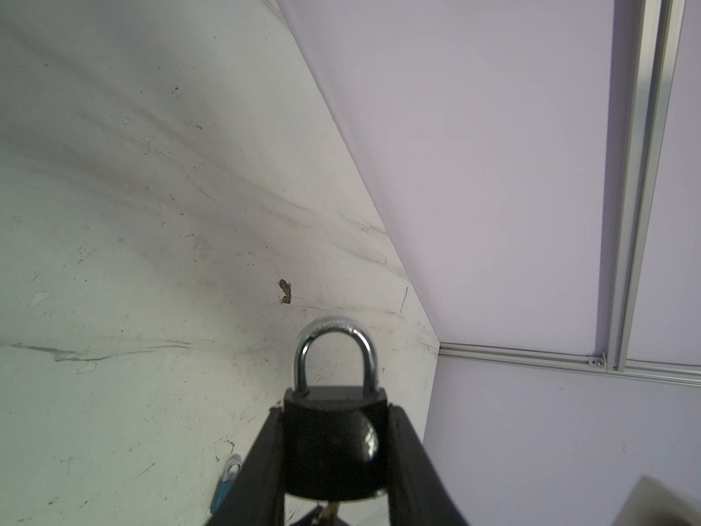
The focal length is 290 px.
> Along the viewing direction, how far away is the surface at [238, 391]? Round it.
Approximately 32 centimeters
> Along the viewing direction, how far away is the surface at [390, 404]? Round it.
Approximately 9 centimeters
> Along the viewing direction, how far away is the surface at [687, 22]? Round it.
Approximately 30 centimeters
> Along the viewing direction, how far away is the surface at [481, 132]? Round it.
Approximately 45 centimeters
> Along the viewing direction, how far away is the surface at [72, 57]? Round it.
Approximately 21 centimeters
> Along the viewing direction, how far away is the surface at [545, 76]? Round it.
Approximately 38 centimeters
